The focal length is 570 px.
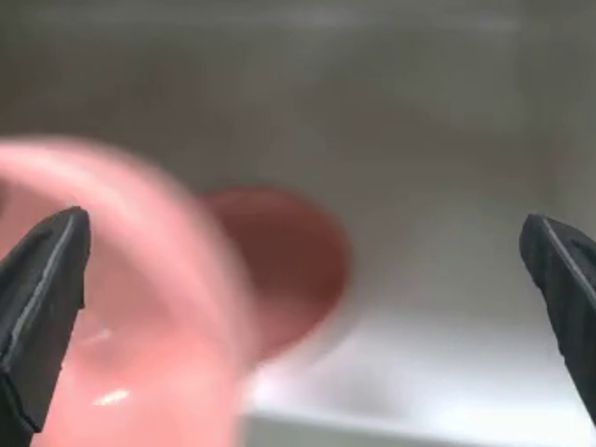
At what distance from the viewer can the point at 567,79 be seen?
465mm

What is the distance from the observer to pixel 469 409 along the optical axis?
13.34 inches

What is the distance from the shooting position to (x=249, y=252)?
407 mm

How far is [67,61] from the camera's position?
0.67 meters

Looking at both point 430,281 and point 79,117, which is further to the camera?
point 79,117

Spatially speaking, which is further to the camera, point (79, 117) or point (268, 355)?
point (79, 117)

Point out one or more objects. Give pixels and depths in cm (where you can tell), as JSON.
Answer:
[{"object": "red dish", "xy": [287, 262], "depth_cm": 40.0}, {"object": "pink bowl", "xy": [88, 350]}]

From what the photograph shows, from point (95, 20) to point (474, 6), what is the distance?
1.402 feet

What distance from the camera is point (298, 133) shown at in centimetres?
57.4

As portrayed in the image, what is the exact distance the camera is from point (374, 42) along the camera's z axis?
0.65 meters

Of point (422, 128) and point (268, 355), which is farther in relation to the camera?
point (422, 128)

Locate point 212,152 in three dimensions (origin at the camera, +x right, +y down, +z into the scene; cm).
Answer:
(-8.3, -6.8, 55.6)

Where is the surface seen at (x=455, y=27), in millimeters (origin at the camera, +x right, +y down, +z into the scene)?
(175, -218, 654)

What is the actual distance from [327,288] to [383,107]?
27.9 centimetres

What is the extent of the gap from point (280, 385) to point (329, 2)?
0.45 m

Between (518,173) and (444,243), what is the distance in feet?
0.39

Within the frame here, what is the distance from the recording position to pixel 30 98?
608 mm

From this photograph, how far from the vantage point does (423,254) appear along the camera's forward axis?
44.4 centimetres
